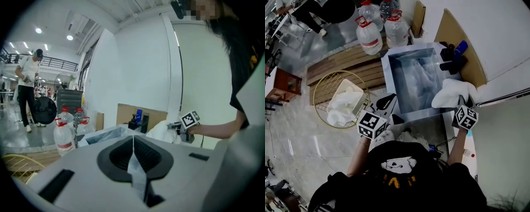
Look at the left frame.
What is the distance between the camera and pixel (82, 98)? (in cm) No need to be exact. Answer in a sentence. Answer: The camera sees pixel (82, 98) at a depth of 105 centimeters.
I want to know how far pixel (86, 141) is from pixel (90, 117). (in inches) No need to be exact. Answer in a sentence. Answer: As the crow flies, pixel (86, 141) to pixel (90, 117) is 36 inches.
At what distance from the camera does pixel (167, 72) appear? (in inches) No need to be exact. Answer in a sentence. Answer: Pixel (167, 72) sits 20 inches from the camera.
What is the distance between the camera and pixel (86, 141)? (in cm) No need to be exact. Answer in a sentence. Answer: In camera coordinates, pixel (86, 141) has a depth of 28 centimeters.
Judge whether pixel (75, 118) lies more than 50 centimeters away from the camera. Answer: Yep.
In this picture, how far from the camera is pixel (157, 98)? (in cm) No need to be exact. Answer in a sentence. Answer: The distance from the camera to pixel (157, 98) is 55 centimeters.
